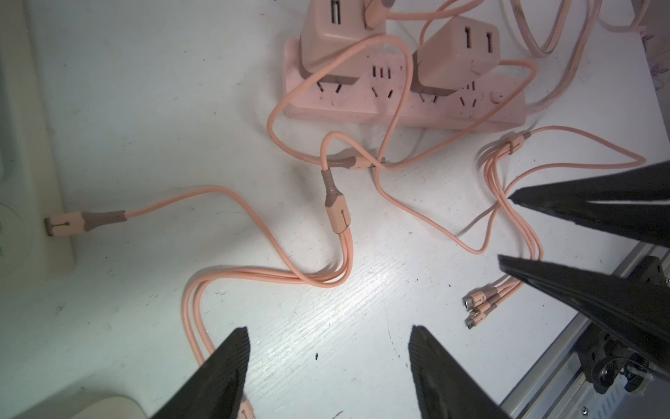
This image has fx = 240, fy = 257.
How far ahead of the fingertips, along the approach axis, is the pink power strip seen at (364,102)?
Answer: 12.3 cm
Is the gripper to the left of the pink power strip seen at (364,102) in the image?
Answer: yes
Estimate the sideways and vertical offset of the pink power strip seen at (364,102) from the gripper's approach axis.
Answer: right by 2.4 cm / up by 7.4 cm
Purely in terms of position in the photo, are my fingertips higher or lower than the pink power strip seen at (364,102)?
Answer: lower
